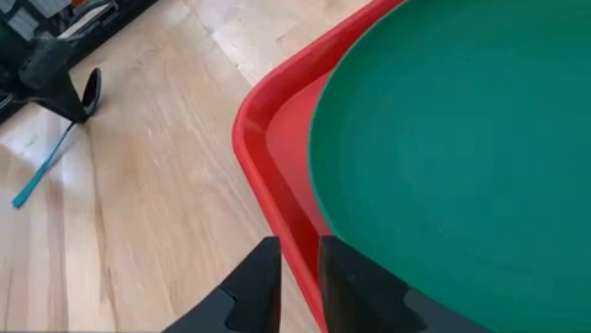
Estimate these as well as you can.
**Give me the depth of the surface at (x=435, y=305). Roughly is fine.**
0.07 metres.

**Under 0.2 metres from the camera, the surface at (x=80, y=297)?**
No.

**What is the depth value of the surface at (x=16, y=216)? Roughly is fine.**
0.43 metres.

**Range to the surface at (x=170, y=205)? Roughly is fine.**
0.33 metres.

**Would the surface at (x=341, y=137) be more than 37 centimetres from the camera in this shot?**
No.

